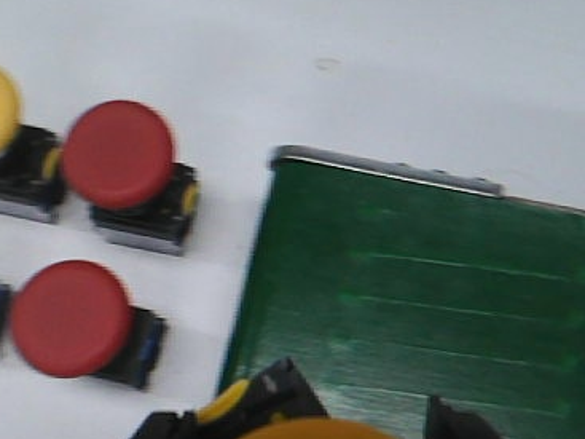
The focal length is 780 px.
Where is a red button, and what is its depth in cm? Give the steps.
Location: (70, 312)
Opposite edges: (11, 318), (131, 318)
Size in pixels = 131 - 11 = 120 px
Real size ~ 3.7 cm
Distance from the camera = focal length * real size / size in pixels = 780 * 3.7 / 120 = 24.1 cm
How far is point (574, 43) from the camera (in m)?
0.358
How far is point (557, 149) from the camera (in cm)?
34.6
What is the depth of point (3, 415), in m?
0.314
